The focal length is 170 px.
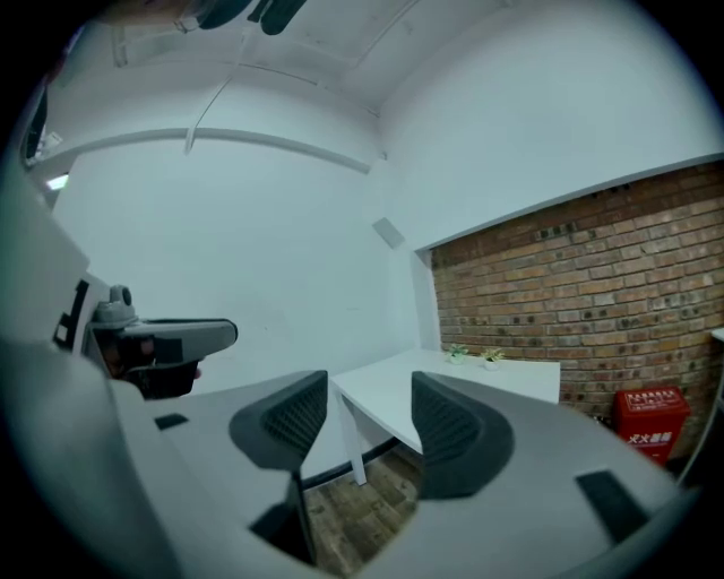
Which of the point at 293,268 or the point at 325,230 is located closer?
the point at 293,268

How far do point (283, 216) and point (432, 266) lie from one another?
102.8 cm

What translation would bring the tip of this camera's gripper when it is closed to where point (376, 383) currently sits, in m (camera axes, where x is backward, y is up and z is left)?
(-0.537, -0.339, -0.034)

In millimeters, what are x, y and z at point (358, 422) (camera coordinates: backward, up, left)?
(-760, -706, 60)

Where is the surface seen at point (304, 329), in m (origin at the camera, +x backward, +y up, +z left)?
(-0.799, -0.205, 0.319)

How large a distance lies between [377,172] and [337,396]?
147.2 centimetres

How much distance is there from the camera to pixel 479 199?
745 mm

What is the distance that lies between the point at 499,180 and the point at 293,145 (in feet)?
4.11

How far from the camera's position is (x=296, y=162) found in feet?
3.00

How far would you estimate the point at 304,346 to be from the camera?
781 mm

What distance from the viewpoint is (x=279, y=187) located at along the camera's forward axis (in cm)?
83.5

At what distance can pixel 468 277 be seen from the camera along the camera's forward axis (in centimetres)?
97.3

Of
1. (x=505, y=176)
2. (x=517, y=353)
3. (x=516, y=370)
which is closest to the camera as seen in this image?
(x=516, y=370)

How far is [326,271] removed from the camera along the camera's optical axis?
92.5 centimetres

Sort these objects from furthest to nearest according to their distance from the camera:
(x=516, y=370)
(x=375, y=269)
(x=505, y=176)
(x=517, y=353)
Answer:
(x=375, y=269)
(x=517, y=353)
(x=505, y=176)
(x=516, y=370)

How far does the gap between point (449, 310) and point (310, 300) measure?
88.4 cm

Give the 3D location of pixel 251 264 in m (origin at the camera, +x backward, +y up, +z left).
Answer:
(-0.704, 0.114, 0.553)

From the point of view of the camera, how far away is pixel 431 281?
1196 millimetres

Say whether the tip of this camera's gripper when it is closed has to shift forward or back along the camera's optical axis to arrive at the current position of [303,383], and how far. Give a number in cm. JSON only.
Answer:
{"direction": "back", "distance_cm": 2.4}

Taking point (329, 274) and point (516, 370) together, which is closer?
point (516, 370)

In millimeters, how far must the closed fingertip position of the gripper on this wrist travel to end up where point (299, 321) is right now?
770

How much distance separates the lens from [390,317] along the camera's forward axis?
44.50 inches

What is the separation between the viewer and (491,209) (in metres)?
0.70

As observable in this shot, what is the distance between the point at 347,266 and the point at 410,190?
721 mm

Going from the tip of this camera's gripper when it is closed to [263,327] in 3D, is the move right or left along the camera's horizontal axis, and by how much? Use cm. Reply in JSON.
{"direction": "left", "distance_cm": 47.4}

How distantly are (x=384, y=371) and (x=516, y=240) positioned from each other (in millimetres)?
969

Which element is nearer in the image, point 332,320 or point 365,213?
point 332,320
